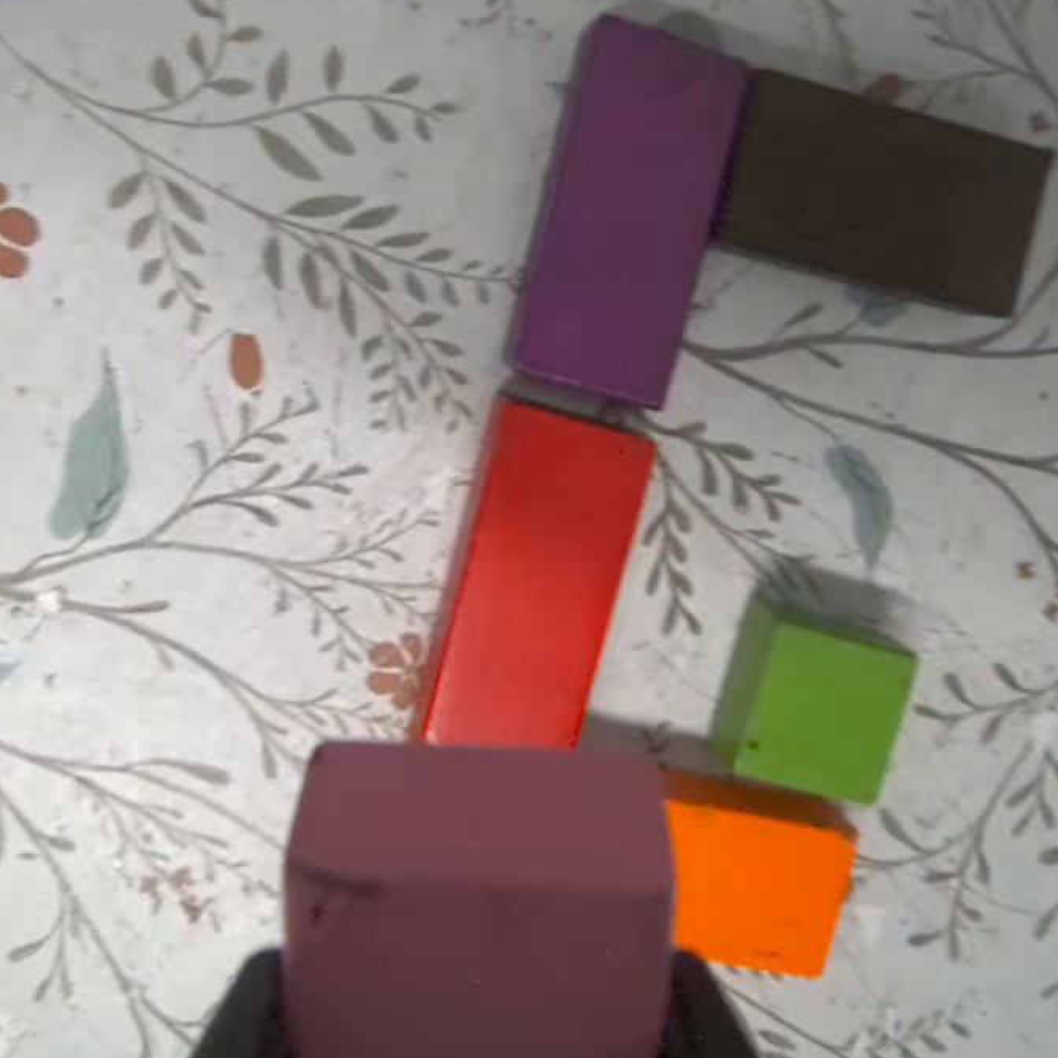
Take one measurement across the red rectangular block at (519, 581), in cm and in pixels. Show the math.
Actual size ≈ 3.0 cm
Opposite edges: (456, 564), (615, 607)
Apparent size = sqrt((615 - 456)^2 + (607 - 564)^2) = 165 px
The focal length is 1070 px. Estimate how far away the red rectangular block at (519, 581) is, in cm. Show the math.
Distance = focal length * actual size / apparent size = 1070 * 3.0 / 165 = 19.5 cm
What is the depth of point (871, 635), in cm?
21.4
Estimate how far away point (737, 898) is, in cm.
20.5
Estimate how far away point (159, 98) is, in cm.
18.6
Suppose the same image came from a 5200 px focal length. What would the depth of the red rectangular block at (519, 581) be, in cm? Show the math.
Distance = focal length * actual size / apparent size = 5200 * 3.0 / 165 = 94.5 cm
